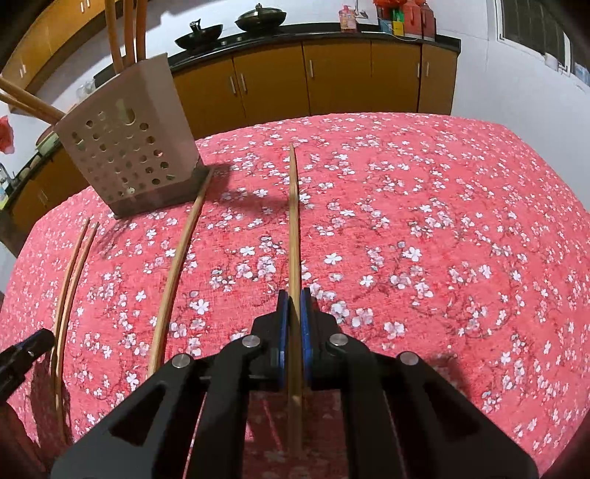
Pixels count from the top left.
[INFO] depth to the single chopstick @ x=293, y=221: 16.8 centimeters
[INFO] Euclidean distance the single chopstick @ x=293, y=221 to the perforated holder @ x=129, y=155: 16.1 centimeters
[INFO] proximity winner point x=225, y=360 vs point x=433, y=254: point x=225, y=360
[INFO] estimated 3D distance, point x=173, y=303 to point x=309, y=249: 10.1 centimeters
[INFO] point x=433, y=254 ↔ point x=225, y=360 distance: 14.1 centimeters
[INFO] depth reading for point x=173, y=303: 13.6 centimeters
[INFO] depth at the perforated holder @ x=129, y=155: 15.4 centimeters
